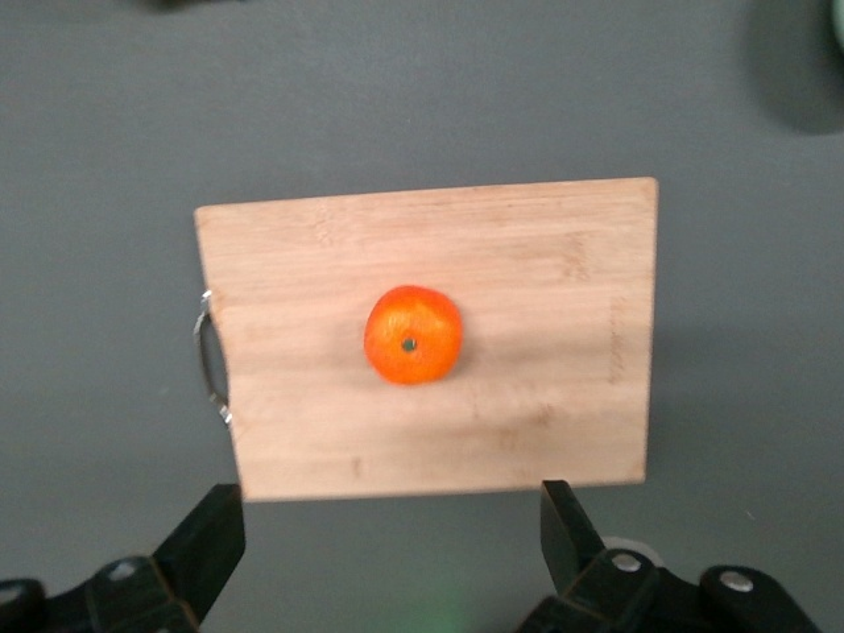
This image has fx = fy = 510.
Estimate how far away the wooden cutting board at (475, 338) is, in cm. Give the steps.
Real span ≈ 32.7 cm
Edge pixels: (224, 353), (652, 329)
Span in pixels = √((652 - 224)² + (353 - 329)²) = 429 px
Depth = focal length × real span / span in pixels = 510 × 32.7 / 429 = 38.9 cm
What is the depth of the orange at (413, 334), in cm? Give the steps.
Real span ≈ 6.6 cm
Edge pixels: (405, 384), (421, 288)
Span in pixels = √((421 - 405)² + (384 - 288)²) = 97 px
Depth = focal length × real span / span in pixels = 510 × 6.6 / 97 = 34.7 cm
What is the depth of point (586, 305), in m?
0.379
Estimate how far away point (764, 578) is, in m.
0.097
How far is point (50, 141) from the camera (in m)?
0.369
